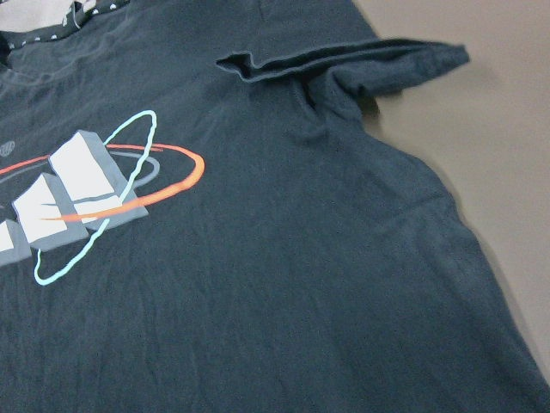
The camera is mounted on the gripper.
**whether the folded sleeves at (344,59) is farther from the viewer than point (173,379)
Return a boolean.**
True

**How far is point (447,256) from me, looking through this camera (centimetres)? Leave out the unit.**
22.5

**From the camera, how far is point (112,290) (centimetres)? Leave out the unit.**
28.4

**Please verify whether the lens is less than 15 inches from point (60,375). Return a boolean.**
True

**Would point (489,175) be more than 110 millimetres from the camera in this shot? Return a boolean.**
True

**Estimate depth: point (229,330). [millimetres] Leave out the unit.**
242

